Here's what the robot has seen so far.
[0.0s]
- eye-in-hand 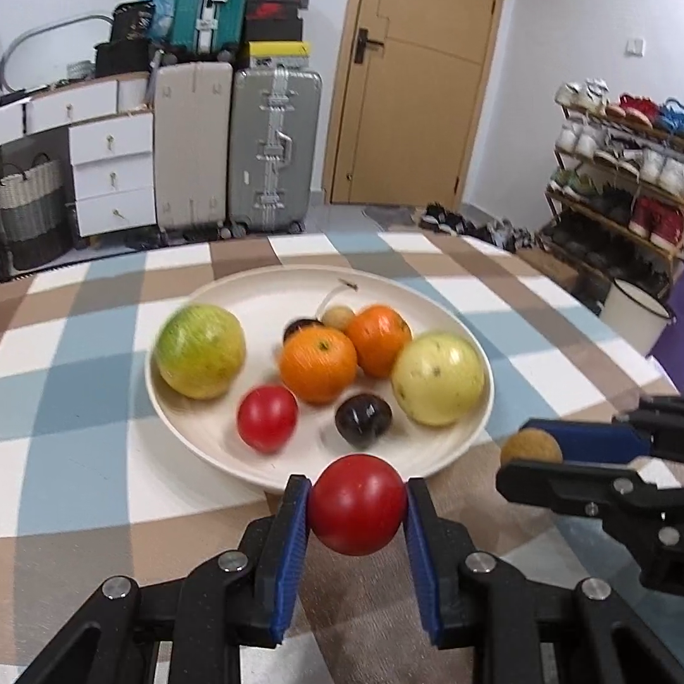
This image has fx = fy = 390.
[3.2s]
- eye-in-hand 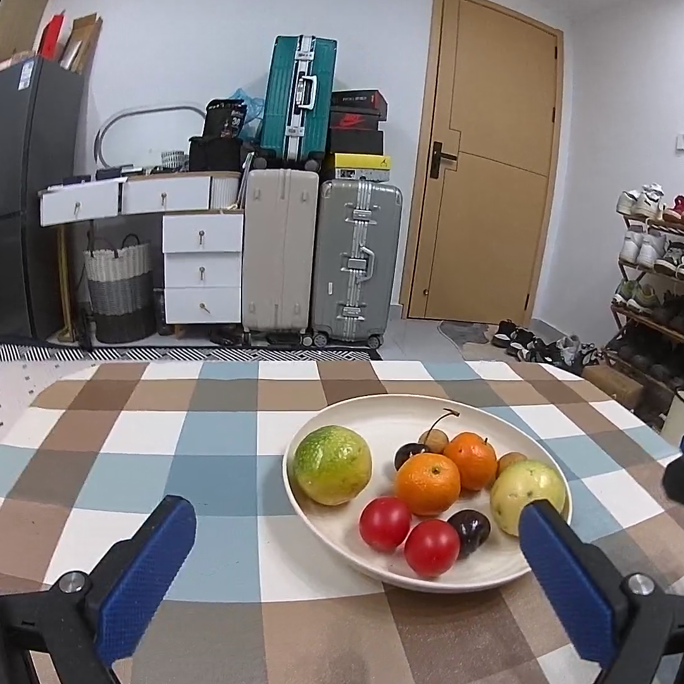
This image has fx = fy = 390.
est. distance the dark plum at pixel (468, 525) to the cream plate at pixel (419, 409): 143mm
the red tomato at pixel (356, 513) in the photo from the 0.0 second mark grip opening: 27mm
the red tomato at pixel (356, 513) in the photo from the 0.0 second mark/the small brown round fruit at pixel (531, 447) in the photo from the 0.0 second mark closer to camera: the red tomato
